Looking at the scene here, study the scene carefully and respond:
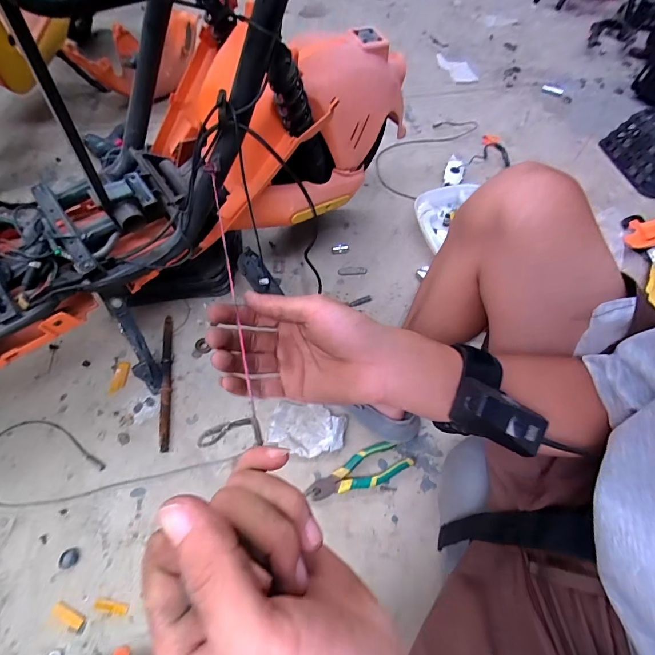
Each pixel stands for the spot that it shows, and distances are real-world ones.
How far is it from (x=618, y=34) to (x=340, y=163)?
2103 millimetres

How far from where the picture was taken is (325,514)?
560mm

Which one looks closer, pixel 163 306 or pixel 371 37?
pixel 371 37

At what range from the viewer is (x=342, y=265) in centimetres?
87.0

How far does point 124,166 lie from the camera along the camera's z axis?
0.609 meters

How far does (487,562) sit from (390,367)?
10.05 inches

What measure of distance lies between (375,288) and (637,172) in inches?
37.32

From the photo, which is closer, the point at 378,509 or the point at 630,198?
the point at 378,509

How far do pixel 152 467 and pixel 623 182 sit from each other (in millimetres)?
1465

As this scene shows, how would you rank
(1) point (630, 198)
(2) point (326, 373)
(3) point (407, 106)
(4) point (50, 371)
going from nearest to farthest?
(2) point (326, 373) < (4) point (50, 371) < (1) point (630, 198) < (3) point (407, 106)

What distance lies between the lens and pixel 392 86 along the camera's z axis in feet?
2.148

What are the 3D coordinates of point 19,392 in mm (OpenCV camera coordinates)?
(-594, 125, 674)

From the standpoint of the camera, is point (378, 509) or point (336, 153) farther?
point (336, 153)

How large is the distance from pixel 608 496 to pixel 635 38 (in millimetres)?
2377

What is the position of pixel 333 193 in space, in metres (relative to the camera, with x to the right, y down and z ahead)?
(0.012, -0.268, 0.701)

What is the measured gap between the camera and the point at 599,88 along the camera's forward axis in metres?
1.494

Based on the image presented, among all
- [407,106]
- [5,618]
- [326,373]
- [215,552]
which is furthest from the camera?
[407,106]

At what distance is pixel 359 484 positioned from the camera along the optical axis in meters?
0.576

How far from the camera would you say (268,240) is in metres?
0.879

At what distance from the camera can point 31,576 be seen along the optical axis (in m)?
0.514

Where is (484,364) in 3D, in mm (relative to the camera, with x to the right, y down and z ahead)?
(125, 29, 279)

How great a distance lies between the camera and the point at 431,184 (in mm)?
1083

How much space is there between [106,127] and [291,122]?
3.309ft
